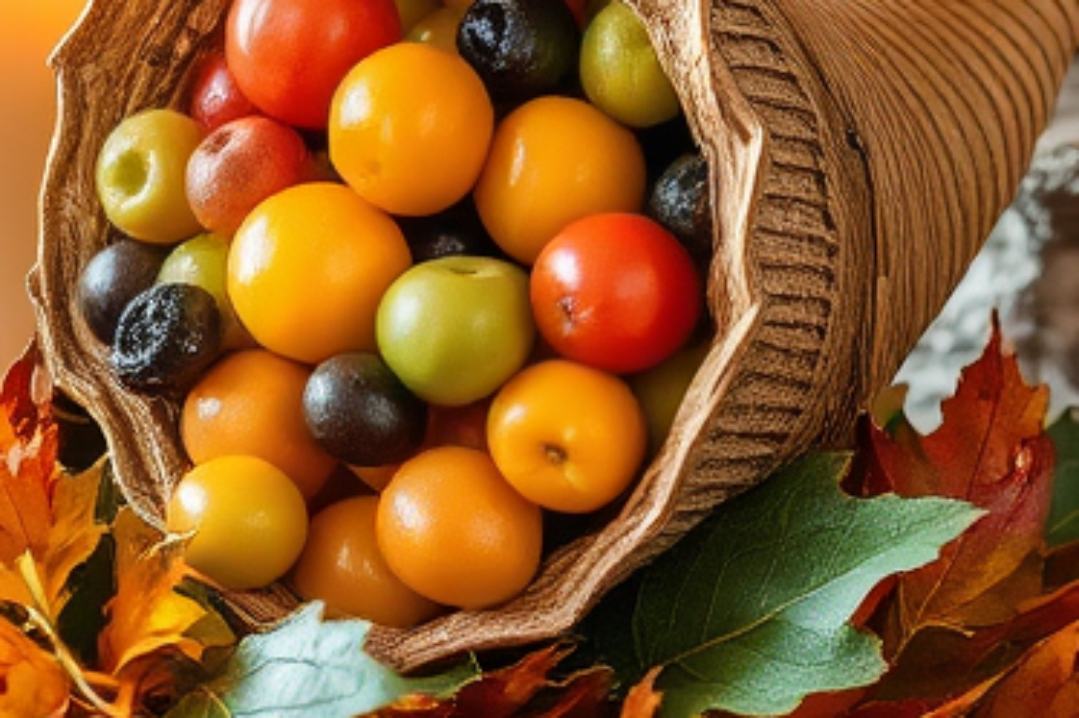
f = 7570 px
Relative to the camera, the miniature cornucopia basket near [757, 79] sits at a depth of 1.3 metres.
